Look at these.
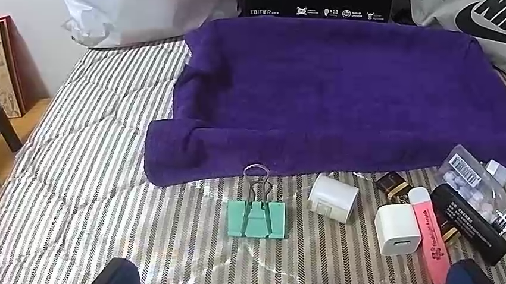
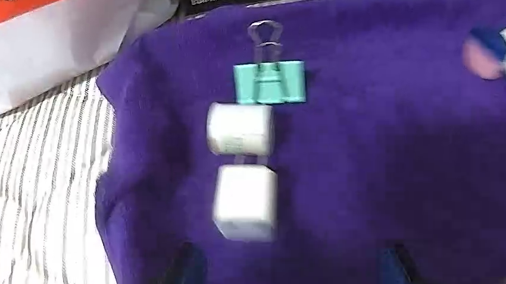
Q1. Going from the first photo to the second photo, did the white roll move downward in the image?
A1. No.

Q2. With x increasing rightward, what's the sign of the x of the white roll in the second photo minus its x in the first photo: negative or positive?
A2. Negative.

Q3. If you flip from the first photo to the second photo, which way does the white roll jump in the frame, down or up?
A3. Up.

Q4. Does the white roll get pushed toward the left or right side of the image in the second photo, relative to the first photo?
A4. Left.

